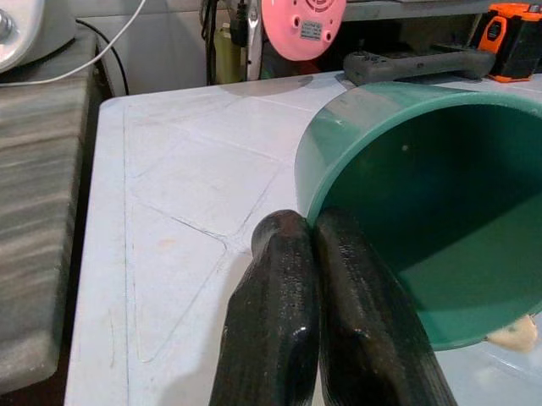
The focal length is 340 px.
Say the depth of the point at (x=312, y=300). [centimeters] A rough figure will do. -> About 6 centimeters.
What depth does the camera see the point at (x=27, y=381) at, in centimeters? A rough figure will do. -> About 17 centimeters.
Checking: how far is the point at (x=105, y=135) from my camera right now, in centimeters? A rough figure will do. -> About 35 centimeters.
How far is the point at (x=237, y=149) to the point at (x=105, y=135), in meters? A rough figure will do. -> About 0.14 meters.
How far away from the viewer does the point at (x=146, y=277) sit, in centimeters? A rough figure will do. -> About 21 centimeters.
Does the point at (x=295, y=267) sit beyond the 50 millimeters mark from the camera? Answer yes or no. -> Yes.
